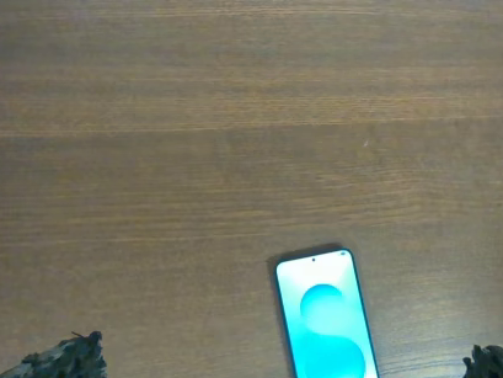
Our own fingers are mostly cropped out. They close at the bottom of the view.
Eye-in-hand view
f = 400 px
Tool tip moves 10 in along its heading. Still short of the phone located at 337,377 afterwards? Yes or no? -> no
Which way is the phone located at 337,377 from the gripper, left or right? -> Right, as far as I can tell.
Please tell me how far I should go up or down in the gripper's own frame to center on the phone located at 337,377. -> Shift 8.3 in down.
